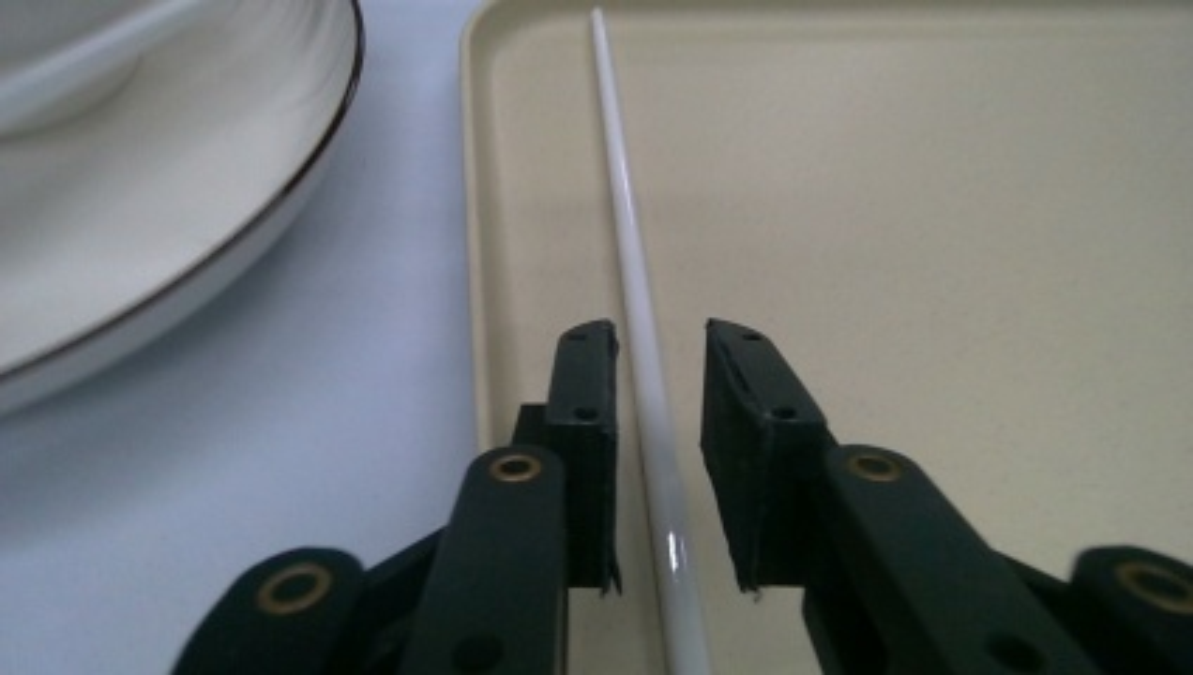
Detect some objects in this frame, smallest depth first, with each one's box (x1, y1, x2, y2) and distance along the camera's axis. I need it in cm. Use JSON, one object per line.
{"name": "white chopstick", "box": [591, 8, 712, 675], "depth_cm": 10.9}
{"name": "white plate", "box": [0, 0, 363, 413], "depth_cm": 14.0}
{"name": "beige tray", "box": [461, 0, 1193, 675], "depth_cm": 16.3}

